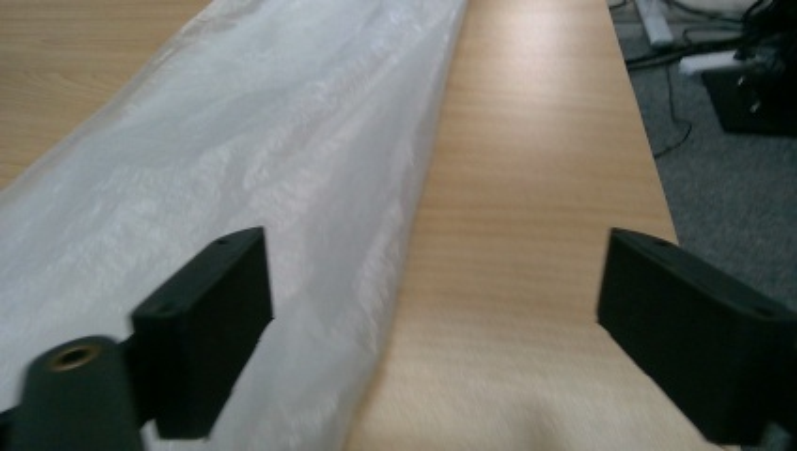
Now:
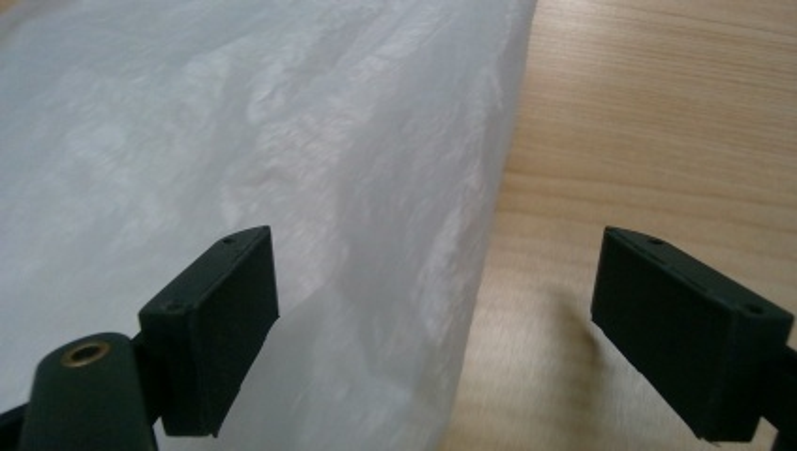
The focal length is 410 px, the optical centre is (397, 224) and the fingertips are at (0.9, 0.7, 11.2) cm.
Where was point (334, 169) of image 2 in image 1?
[303, 216]
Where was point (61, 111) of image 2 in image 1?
[112, 193]
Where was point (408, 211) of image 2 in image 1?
[352, 236]
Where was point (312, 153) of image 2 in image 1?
[288, 206]
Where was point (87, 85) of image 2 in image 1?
[130, 175]
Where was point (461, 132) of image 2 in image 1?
[386, 183]
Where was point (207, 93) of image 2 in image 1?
[215, 173]
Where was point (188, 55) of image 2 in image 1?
[201, 149]
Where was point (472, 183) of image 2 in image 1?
[392, 213]
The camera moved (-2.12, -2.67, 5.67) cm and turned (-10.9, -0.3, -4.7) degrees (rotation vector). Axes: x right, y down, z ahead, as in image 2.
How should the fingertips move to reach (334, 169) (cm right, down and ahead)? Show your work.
Match in image 1: (303, 216)
Lens distortion: small
Corrected for the turn = (303, 216) rotated by (10.9, 0.3, 4.7) degrees = (307, 129)
Parallax in y = 129 - 169 = -40 px
Pixels from centre = 129 - 224 = -95 px
Depth = (focal length * move down - pixels from centre * move ahead) / parallax = (410 * (-2.67) - (-95) * 5.67) / (-40) = (-1094.7 - (-538.65)) / (-40) = -556.05 / (-40) = 13.9 cm
Right of the camera = (x - centre x) * depth / focal length = (334 - 397) * 13.9 / 410 = -2.1 cm
Down from the camera = (y - centre y) * depth / focal length = (169 - 224) * 13.9 / 410 = -1.9 cm
From the fingertips = (right, down, depth) - fingertips = (-2.1, -1.9, 13.9) - (0.9, 0.7, 11.2) = (-3.0, -2.6, 2.7) cm
Is that point where the fingertips would close? no
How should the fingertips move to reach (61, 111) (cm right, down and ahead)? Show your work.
Match in image 1: (112, 193)
Lens distortion: small
Corrected for the turn = (112, 193) rotated by (10.9, 0.3, 4.7) degrees = (111, 88)
Parallax in x = 111 - 61 = 50 px
Pixels from centre = 111 - 397 = -286 px
Depth = (focal length * move right - pixels from centre * move ahead) / parallax = (410 * (-2.12) - (-286) * 5.67) / 50 = (-869.2 - (-1621.62)) / 50 = 752.42 / 50 = 15.0 cm
Right of the camera = (x - centre x) * depth / focal length = (61 - 397) * 15.0 / 410 = -12.3 cm
Down from the camera = (y - centre y) * depth / focal length = (111 - 224) * 15.0 / 410 = -4.1 cm
From the fingertips = (right, down, depth) - fingertips = (-12.3, -4.1, 15.0) - (0.9, 0.7, 11.2) = (-13.2, -4.8, 3.8) cm
Is that point where the fingertips would close? no
